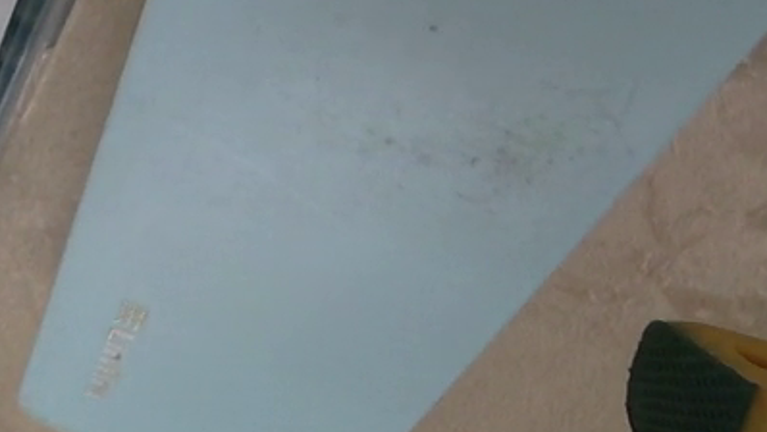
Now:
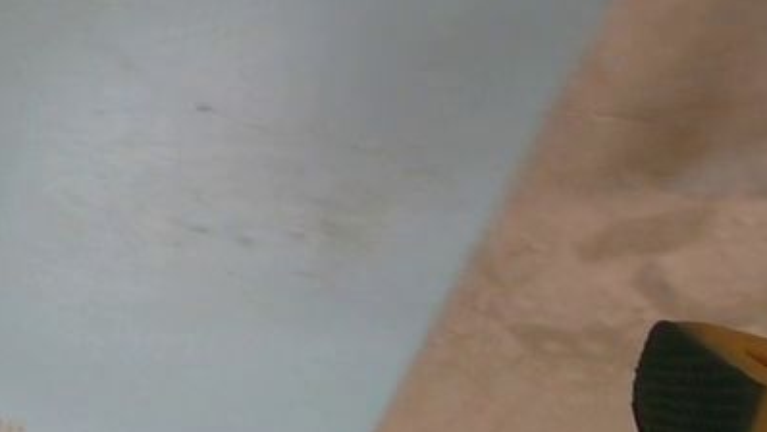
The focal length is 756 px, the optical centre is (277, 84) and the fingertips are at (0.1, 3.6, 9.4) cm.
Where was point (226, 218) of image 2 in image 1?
[415, 134]
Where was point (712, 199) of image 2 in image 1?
out of view
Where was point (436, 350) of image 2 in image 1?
[588, 306]
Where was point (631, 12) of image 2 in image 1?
out of view
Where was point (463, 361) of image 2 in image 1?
[613, 322]
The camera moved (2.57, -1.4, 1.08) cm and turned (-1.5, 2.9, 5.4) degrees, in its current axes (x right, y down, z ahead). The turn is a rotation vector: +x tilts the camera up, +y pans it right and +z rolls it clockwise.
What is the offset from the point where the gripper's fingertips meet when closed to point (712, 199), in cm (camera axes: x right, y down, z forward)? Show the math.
Match in image 1: out of view, so can't triangulate
Depth by eye ≈ 10.7 cm
Right of the camera = (x − centre x) × depth / focal length = (712 − 277) × 10.7 / 756 = 6.2 cm
Down from the camera = (y − centre y) × depth / focal length = (199 − 84) × 10.7 / 756 = 1.6 cm
From the fingertips = (right, down, depth) − fingertips = (6.2, 1.6, 10.7) − (0.1, 3.6, 9.4) = (6.1, -2.0, 1.3) cm
Between the fingers? no
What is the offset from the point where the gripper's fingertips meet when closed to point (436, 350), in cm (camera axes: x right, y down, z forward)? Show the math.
Match in image 1: (588, 306)
Lens distortion: small
Corrected for the turn = (588, 306) rotated by (1.5, -2.9, -5.4) degrees = (560, 253)
Disparity in x = 560 − 436 = 124 px
Pixels from centre = 560 − 277 = 283 px
Depth = (focal length × move right − pixels from centre × move ahead) / disparity = (756 × 2.57 − 283 × 1.08) / 124 = (1942.92 − 305.64) / 124 = 1637.28 / 124 = 13.2 cm
Right of the camera = (x − centre x) × depth / focal length = (436 − 277) × 13.2 / 756 = 2.8 cm
Down from the camera = (y − centre y) × depth / focal length = (350 − 84) × 13.2 / 756 = 4.6 cm
From the fingertips = (right, down, depth) − fingertips = (2.8, 4.6, 13.2) − (0.1, 3.6, 9.4) = (2.7, 1.0, 3.8) cm
Between the fingers? no
